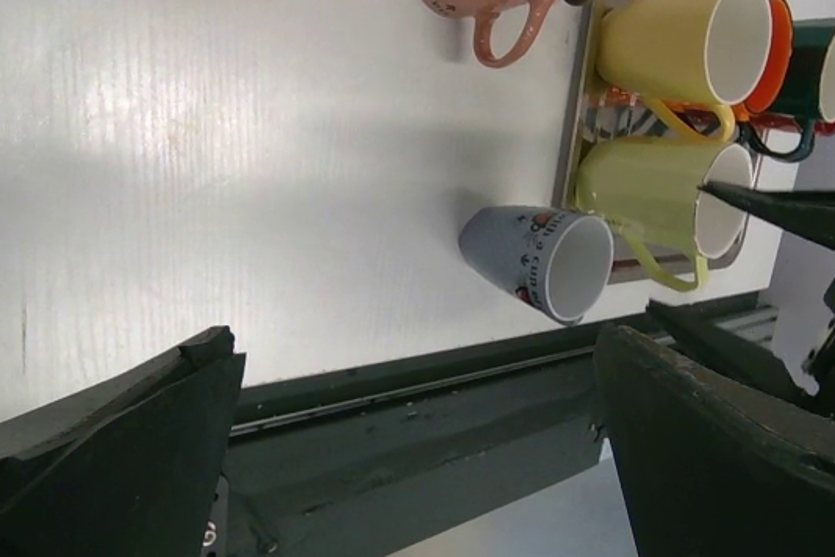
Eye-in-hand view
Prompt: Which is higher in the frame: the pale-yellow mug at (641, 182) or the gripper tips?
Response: The pale-yellow mug at (641, 182)

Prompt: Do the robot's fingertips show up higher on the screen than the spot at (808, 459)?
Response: Yes

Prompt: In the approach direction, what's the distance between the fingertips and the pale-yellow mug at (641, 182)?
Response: 24.4 centimeters

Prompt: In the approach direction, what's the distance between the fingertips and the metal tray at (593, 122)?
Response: 31.3 centimeters

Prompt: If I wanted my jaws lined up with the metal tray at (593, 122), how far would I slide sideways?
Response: Right by 13.5 centimeters

